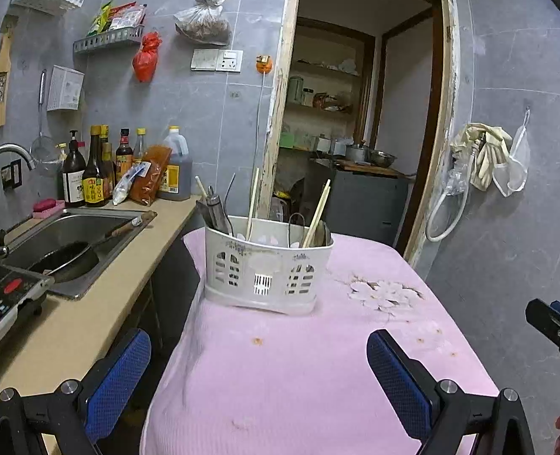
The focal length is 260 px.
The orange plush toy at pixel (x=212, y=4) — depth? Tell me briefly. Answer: I don't see an orange plush toy.
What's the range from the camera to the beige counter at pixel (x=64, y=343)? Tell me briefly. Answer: Depth: 225 mm.
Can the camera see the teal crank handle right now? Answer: no
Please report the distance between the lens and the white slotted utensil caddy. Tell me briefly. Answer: About 356 mm from the camera.
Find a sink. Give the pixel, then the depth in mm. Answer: (x=93, y=233), 616 mm
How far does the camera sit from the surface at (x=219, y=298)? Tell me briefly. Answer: Around 388 mm.
